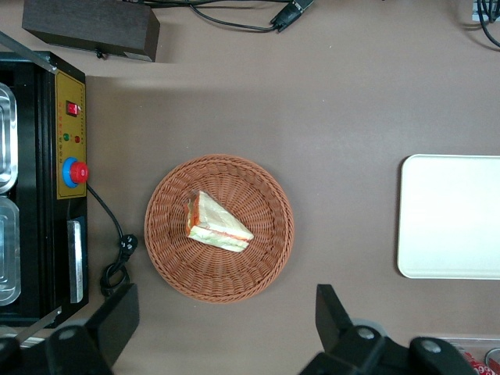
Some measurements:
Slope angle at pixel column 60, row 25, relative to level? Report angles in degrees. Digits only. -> 1
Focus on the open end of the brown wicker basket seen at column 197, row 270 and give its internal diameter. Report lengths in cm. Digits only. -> 28
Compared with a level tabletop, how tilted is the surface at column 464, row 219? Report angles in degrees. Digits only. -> 0
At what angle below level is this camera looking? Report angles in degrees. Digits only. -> 88
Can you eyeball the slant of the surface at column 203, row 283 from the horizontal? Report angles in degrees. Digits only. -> 46
